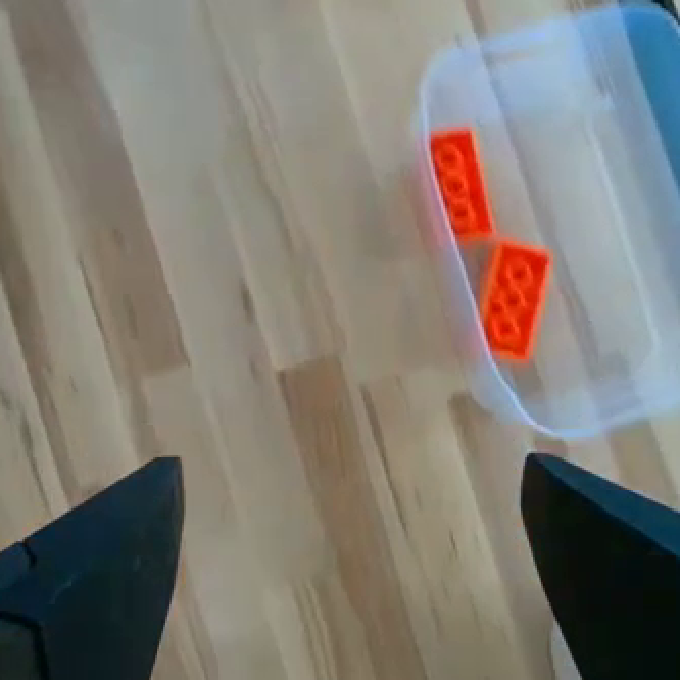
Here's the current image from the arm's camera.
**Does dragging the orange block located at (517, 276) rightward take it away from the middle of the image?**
Yes.

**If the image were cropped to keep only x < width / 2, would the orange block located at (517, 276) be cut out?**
Yes.

